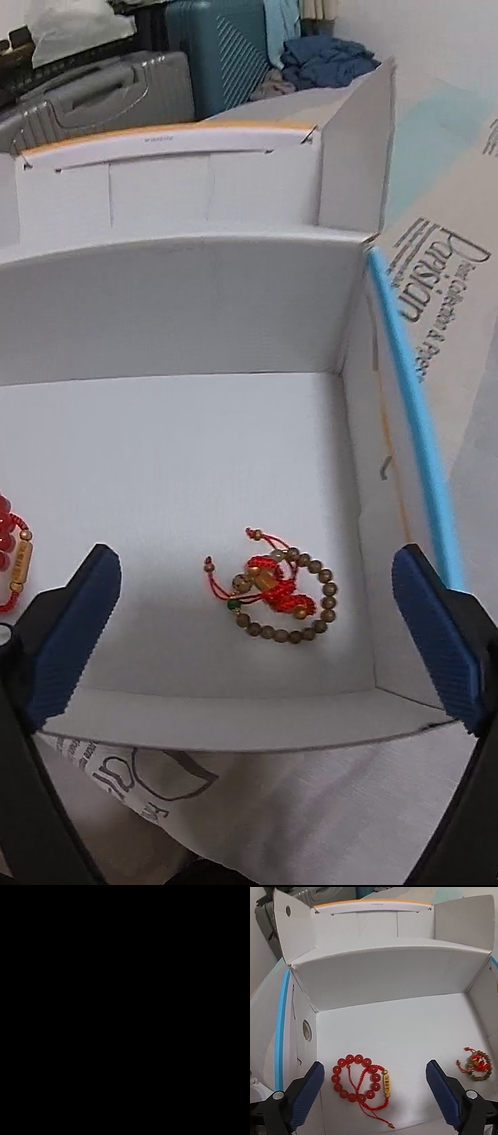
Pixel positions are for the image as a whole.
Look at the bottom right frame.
**Question:** Does point column 300, row 930 appear closer to the camera than point column 464, row 994 in this picture?
(A) Yes (B) No
**Answer:** (A)

**Question:** Measure the straight-line distance from the open white box at column 376, row 978 to point column 303, row 1131.
(A) 231 mm (B) 402 mm
**Answer:** (A)

**Question:** Is the open white box at column 376, row 978 or is point column 303, row 1131 the farther one from the camera?
(A) the open white box at column 376, row 978 (B) point column 303, row 1131
**Answer:** (A)

**Question:** Estimate, in the real 3D scene, the distance from point column 300, row 930 to point column 464, row 994.
(A) 171 mm (B) 363 mm
**Answer:** (B)

**Question:** Tell me if point column 338, row 1076 is nearer to the camera than 500 mm.
(A) No (B) Yes
**Answer:** (B)

